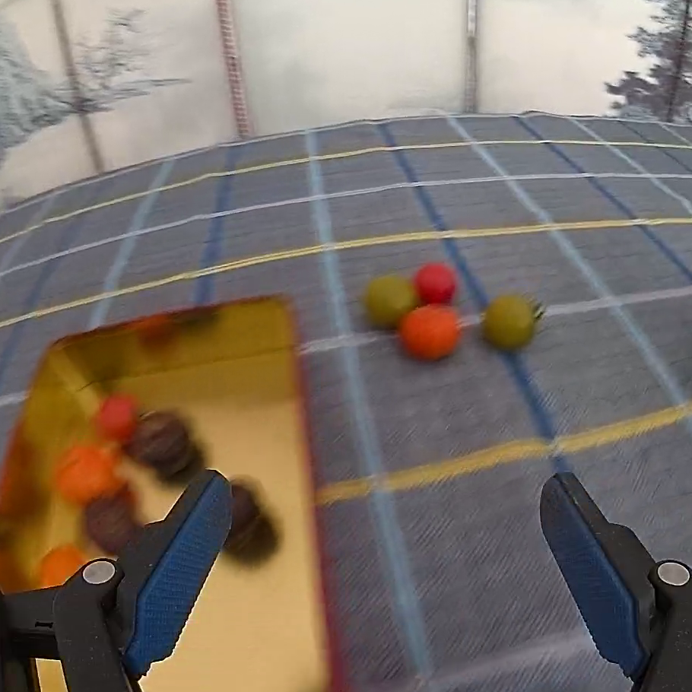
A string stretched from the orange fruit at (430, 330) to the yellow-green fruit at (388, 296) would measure 4.1 centimeters.
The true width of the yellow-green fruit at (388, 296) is 3.4 centimeters.
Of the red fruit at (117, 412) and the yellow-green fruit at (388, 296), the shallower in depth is the red fruit.
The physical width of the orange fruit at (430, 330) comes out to 3.7 centimeters.
